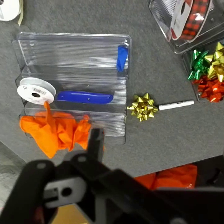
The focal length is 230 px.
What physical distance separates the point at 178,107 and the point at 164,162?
23.5 centimetres

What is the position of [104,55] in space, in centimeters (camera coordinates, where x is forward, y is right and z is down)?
(51.4, -1.6, -12.7)

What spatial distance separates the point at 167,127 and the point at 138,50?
9.67 inches

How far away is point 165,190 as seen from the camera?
3.72 inches

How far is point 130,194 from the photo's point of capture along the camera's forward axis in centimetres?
8.4

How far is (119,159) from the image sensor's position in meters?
0.77

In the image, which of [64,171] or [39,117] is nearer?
[64,171]

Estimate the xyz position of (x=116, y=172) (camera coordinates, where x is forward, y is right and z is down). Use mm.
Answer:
(96, 2, 26)

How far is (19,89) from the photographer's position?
0.52 m

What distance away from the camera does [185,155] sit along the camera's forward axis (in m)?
0.70

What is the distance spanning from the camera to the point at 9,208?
3.31 inches

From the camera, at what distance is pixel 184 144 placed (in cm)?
67.2

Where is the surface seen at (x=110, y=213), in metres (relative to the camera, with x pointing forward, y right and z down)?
(0.101, 0.000, 0.045)

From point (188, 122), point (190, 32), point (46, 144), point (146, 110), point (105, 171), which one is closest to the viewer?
point (105, 171)

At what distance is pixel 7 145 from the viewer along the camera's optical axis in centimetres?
79.8

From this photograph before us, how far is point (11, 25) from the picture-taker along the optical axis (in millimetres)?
510

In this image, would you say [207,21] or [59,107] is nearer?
[207,21]

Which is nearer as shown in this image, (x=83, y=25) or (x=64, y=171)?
(x=64, y=171)

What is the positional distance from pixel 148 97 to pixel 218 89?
0.17 metres

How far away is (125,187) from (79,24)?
0.46 m

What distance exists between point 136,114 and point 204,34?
0.930ft

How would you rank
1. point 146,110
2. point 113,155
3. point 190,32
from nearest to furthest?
point 190,32 < point 146,110 < point 113,155

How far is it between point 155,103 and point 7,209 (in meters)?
0.53
